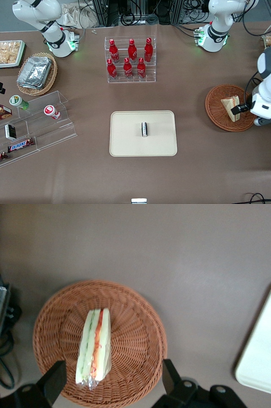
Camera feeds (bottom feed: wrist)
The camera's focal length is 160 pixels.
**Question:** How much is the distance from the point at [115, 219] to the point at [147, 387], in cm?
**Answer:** approximately 37.0 cm

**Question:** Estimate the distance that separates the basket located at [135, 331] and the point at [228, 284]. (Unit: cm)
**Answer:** approximately 23.4 cm

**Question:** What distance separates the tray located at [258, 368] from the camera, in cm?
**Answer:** approximately 39.1 cm

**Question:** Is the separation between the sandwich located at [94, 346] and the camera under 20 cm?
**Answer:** no

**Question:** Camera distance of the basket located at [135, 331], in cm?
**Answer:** approximately 37.9 cm

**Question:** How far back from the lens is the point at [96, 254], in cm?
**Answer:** approximately 36.8 cm

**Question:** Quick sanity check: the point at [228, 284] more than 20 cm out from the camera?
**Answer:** yes

